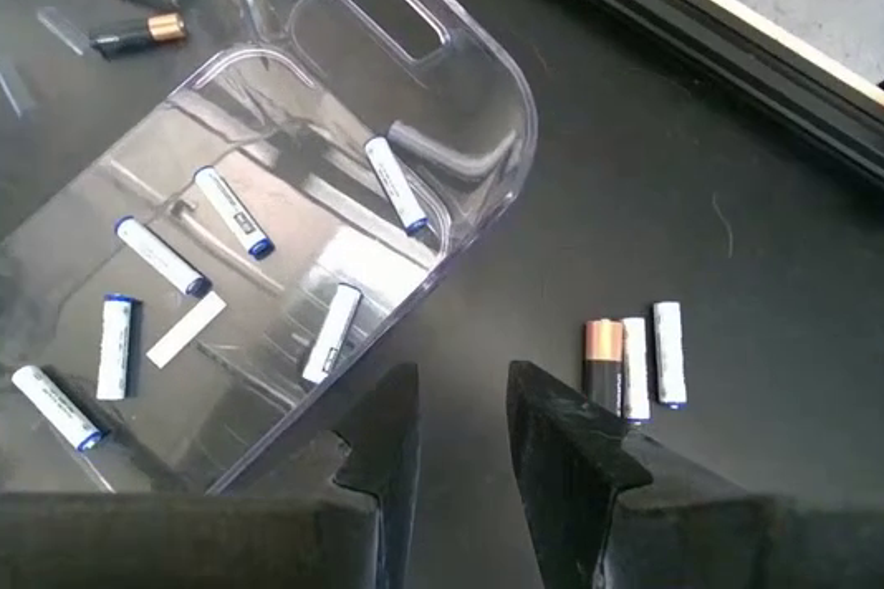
Input: Left or right: which direction should I push the dark copper-tipped battery at (134, 35) to close its gap with the photo's centre line?
Output: right
Input: Moving sideways at a steady speed, the dark copper-tipped battery at (134, 35) would exit the picture slowest by heading which way, left or right?
Output: right
Input: If the white cylindrical battery at (146, 244) were pushed to the right in the image, would it end up nearer the photo's centre?
Output: yes
Input: After a quarter turn clockwise of the image, which of the white cylindrical battery at (146, 244) or the dark copper-tipped battery at (134, 35) lies closer to the left edge?
Output: the white cylindrical battery
Input: Would taping a card over the right half of the image leave the white cylindrical battery at (146, 244) mostly uncovered?
Output: yes
